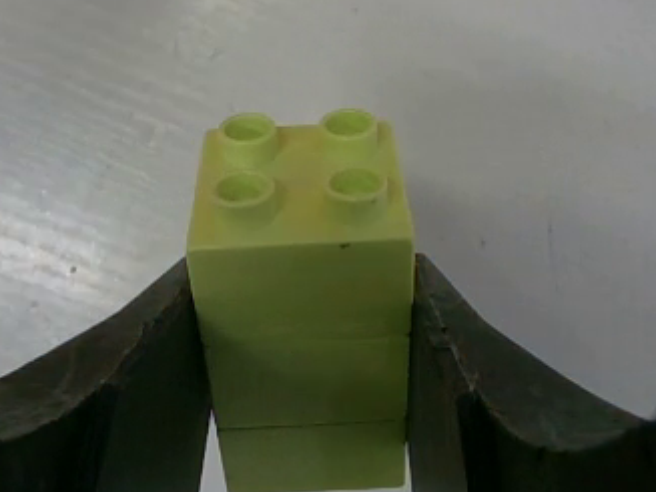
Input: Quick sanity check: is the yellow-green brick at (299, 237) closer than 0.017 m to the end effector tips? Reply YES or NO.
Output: NO
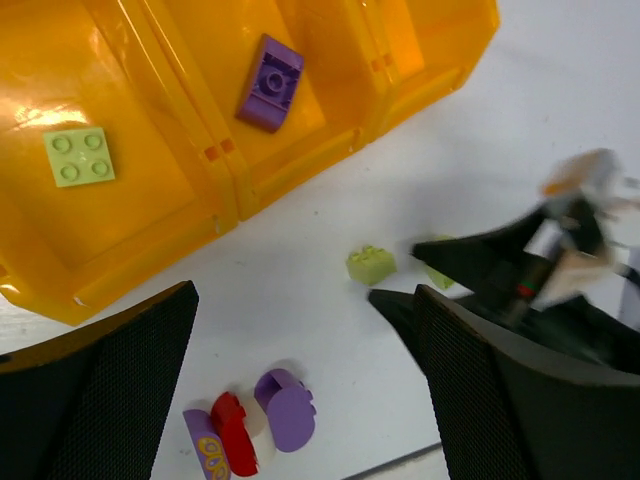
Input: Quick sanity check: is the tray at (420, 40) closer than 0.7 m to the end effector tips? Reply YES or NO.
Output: YES
